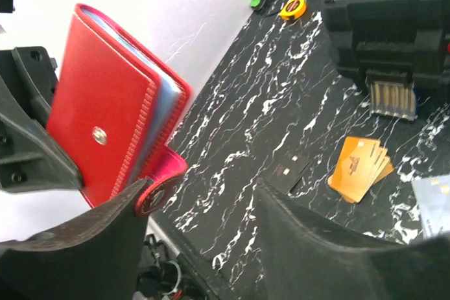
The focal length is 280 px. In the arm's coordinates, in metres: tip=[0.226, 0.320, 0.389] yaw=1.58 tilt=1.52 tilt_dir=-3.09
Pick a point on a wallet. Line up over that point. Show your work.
Wallet: pixel (122, 97)
Spot straight below the gripper: (371, 283)
Error right in the image: about -0.002 m
Error up in the image: about 0.021 m
Image right, in the arm's axes = (cos(yaw), sin(yaw)) = (cos(1.58), sin(1.58)) = (-0.009, 1.000)
Image up, in the arm's axes = (-sin(yaw), cos(yaw)) = (-1.000, -0.009)
Move = error right * image right + error up * image up = -0.002 * (-0.009, 1.000) + 0.021 * (-1.000, -0.009) = (-0.021, -0.002) m
Goal = tip + move = (0.226, 0.320) + (-0.021, -0.002) = (0.205, 0.318) m
Distance to move = sqrt((-0.021)^2 + (-0.002)^2) = 0.021 m
Lined up before the move (within 0.02 m)? 0.021 >= 0.02, so no
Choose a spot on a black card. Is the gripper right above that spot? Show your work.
Black card: pixel (287, 170)
Spot straight below the gripper: (371, 283)
Error right in the image: about -0.080 m
Error up in the image: about 0.211 m
Image right, in the arm's axes = (cos(yaw), sin(yaw)) = (cos(1.58), sin(1.58)) = (-0.009, 1.000)
Image up, in the arm's axes = (-sin(yaw), cos(yaw)) = (-1.000, -0.009)
Move = error right * image right + error up * image up = -0.080 * (-0.009, 1.000) + 0.211 * (-1.000, -0.009) = (-0.210, -0.082) m
Goal = tip + move = (0.226, 0.320) + (-0.210, -0.082) = (0.016, 0.238) m
Distance to move = sqrt((-0.210)^2 + (-0.082)^2) = 0.225 m
Lined up (within 0.02 m)? 0.225 >= 0.02, so no
